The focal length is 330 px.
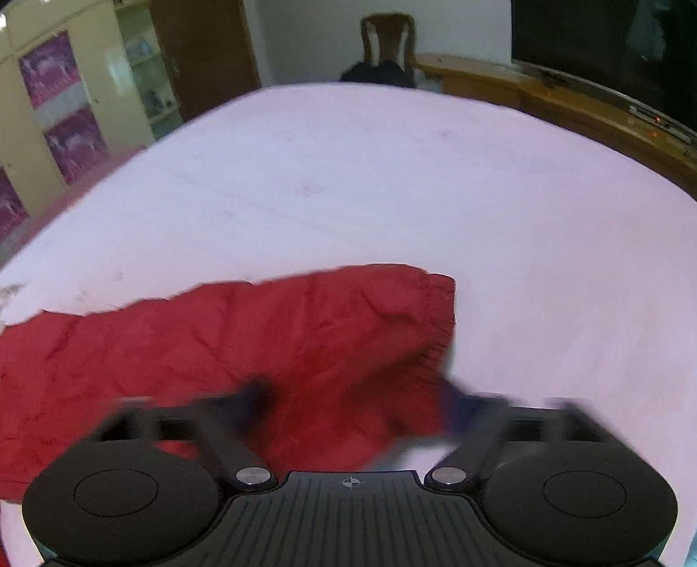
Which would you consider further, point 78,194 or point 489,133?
point 78,194

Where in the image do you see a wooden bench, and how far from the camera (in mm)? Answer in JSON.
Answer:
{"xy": [551, 102], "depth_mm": 821}

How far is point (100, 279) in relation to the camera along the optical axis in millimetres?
255

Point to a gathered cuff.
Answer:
[435, 312]

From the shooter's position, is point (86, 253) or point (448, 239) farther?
point (86, 253)

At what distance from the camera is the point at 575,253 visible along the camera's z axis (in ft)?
0.659

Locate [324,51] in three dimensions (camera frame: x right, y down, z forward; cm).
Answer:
(-18.2, -171.0, 205.4)

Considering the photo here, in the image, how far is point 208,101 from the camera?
241.1 centimetres

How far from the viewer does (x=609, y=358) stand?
144 millimetres

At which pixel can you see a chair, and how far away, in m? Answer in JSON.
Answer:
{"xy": [387, 49], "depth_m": 1.643}

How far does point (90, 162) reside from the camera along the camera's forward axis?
1622 millimetres

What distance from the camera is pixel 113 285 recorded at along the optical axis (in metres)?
0.245

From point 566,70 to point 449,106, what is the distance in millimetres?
965

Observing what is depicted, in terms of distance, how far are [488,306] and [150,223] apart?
1.058 ft

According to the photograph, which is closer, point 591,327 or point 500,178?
point 591,327

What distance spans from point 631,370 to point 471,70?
140.6cm

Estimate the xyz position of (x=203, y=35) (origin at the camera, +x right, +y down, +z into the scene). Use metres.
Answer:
(-1.199, -2.064, 2.029)

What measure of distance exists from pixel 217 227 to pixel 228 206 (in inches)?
1.33

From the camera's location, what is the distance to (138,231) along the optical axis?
300mm

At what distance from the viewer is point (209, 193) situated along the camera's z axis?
32.3 centimetres
